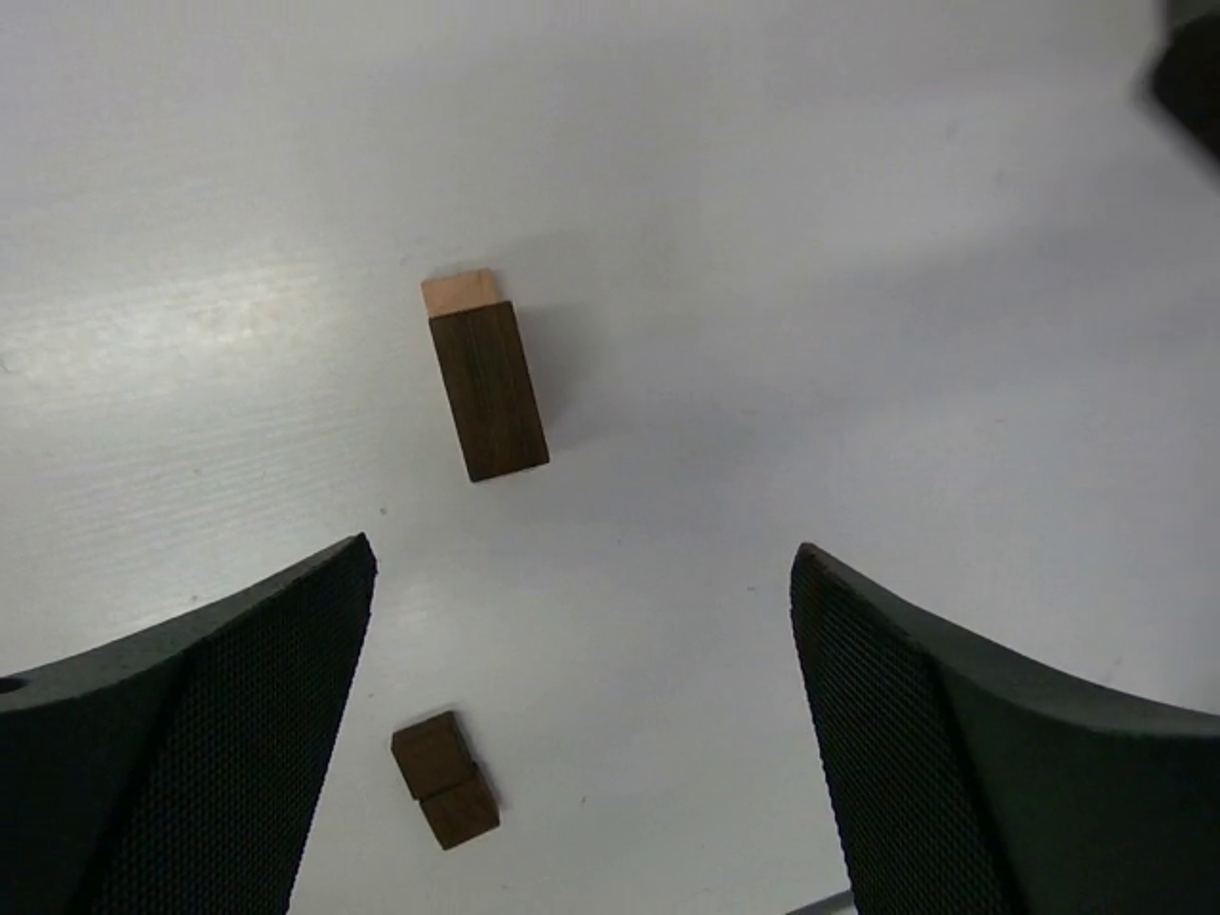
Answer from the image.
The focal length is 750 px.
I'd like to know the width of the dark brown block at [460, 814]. About 0.03m
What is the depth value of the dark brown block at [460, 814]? About 0.35m
